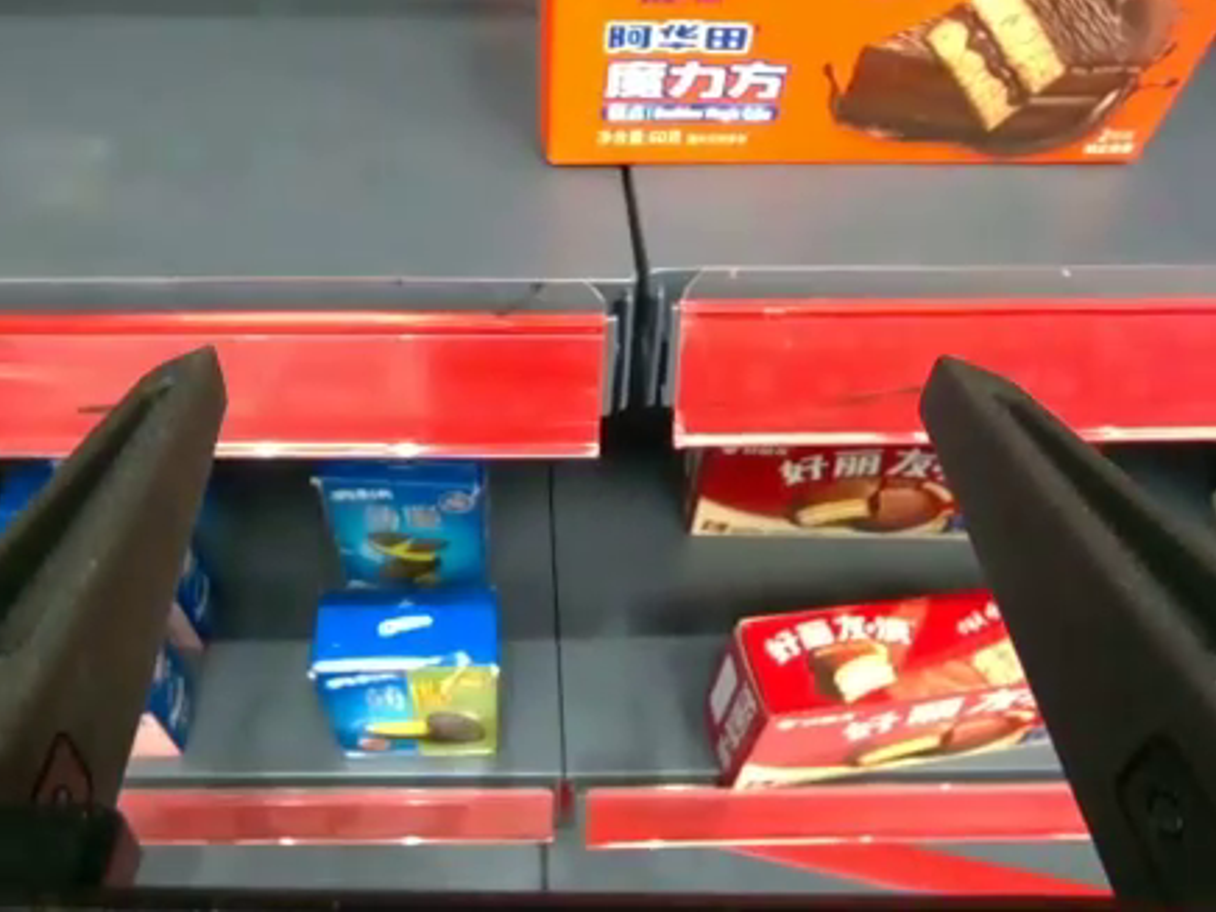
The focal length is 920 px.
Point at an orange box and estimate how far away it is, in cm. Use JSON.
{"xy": [776, 34], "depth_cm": 23.8}
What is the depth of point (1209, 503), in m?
0.655
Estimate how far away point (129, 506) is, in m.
0.093
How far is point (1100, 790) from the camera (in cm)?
8.7
